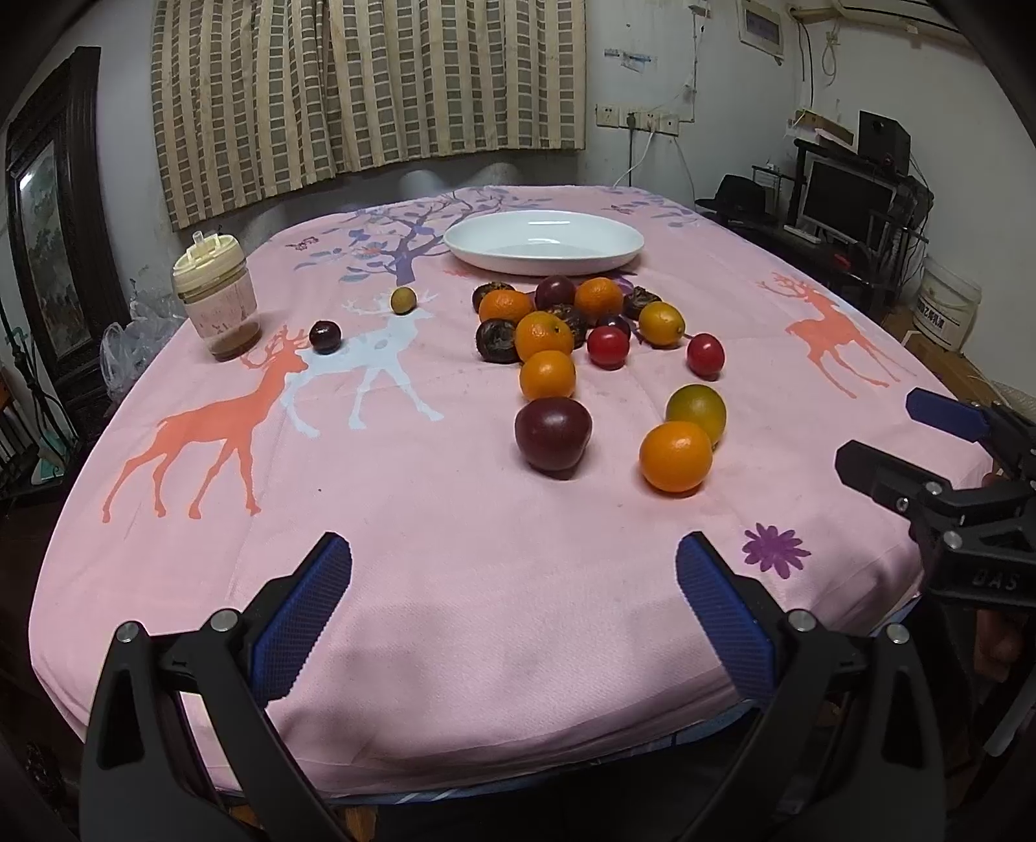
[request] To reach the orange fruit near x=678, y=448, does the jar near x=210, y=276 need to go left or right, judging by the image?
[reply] Right
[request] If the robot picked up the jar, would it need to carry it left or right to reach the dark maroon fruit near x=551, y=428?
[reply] Right
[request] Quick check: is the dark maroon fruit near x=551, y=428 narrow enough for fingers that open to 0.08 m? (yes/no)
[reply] Yes
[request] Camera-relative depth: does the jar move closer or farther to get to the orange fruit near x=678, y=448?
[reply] Closer
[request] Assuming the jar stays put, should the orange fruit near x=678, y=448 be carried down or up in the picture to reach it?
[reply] Up
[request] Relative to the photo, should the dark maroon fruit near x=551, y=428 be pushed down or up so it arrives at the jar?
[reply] Up
